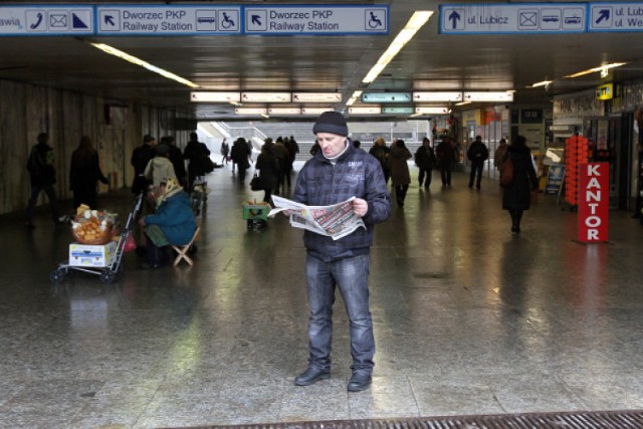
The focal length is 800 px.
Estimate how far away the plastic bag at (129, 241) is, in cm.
953.9
